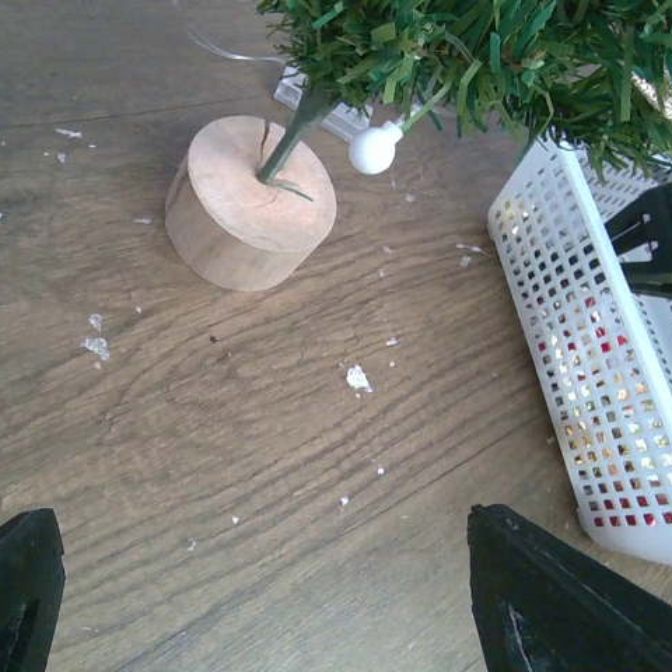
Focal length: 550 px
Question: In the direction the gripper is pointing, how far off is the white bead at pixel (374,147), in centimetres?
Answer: 12 cm in the pointing direction.

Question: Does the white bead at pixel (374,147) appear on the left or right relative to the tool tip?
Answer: Confirmed: right.

